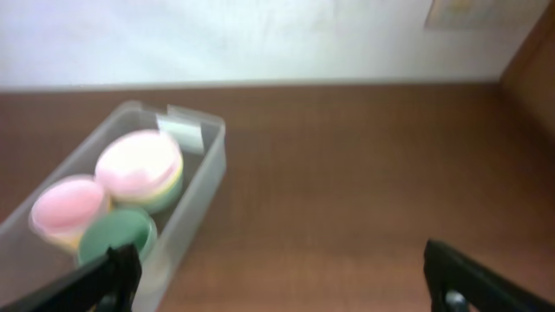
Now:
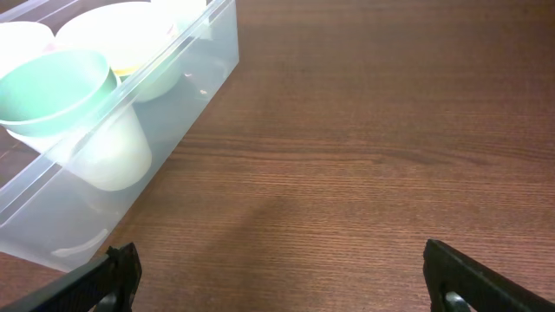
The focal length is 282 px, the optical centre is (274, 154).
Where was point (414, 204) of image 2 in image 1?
[349, 289]
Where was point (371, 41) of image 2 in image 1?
[326, 141]
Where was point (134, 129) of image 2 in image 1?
[162, 255]
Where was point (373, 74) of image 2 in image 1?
[326, 175]
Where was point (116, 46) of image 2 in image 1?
[133, 164]
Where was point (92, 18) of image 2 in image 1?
[115, 146]
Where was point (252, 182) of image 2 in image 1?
[241, 276]
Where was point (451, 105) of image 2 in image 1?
[379, 203]
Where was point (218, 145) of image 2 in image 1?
[215, 245]
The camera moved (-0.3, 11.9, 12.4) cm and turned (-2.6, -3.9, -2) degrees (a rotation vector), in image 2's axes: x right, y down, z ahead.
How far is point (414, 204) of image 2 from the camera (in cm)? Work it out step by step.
Match in image 1: (349, 289)
Lens distortion: small
Without the rotation = (349, 289) rotated by (2.6, 3.9, 2) degrees = (364, 279)
Shift in y = 279 - 204 = 75 px
Pixels from centre = 279 - 154 = 125 px
Depth = (focal length · move down - pixels from centre · move ahead) / shift = (282 · 11.9 - 125 · 12.4) / 75 = (3355.8 - 1550) / 75 = 1805.8 / 75 = 24.1 cm
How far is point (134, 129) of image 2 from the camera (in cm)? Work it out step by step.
Match in image 1: (162, 255)
Lens distortion: small
Without the rotation = (162, 255) rotated by (2.6, 3.9, 2) degrees = (182, 235)
Shift in y = 235 - 129 = 106 px
Pixels from centre = 235 - 154 = 81 px
Depth = (focal length · move down - pixels from centre · move ahead) / shift = (282 · 11.9 - 81 · 12.4) / 106 = (3355.8 - 1004.4) / 106 = 2351.4 / 106 = 22.2 cm
